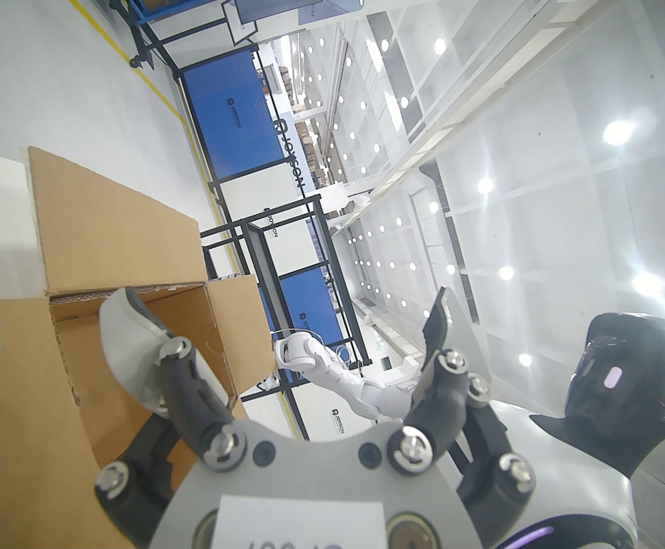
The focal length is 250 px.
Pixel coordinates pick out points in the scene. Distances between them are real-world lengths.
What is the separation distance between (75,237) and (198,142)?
3516 millimetres

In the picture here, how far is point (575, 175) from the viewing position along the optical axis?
3.47 m

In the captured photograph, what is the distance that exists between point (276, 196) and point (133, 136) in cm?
166.1

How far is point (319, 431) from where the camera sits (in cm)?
330.8

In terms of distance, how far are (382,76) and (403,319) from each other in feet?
19.36

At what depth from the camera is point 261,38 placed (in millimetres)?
2825

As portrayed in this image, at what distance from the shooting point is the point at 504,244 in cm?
460.8

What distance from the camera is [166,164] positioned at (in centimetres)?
214.4

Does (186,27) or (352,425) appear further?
(352,425)

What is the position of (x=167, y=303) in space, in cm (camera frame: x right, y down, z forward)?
(-28.4, 4.5, 46.1)

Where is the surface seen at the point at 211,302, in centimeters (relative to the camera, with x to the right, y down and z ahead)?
(-20.4, 4.4, 47.3)

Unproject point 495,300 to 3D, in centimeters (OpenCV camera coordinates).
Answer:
(366.0, 44.3, 500.8)

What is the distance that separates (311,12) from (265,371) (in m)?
4.00

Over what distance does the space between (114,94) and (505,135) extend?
5551 mm

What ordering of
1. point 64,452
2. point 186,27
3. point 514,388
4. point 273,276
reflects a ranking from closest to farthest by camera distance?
point 64,452
point 273,276
point 186,27
point 514,388

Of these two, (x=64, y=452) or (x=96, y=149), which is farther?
(x=96, y=149)

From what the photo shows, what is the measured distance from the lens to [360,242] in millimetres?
7213

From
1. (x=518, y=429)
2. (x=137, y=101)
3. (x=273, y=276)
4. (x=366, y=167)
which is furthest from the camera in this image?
(x=366, y=167)

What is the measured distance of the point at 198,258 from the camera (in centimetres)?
44.3

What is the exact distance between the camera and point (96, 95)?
1.44 metres

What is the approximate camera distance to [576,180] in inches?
136.52

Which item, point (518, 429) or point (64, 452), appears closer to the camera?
point (64, 452)

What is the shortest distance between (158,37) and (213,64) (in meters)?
0.68
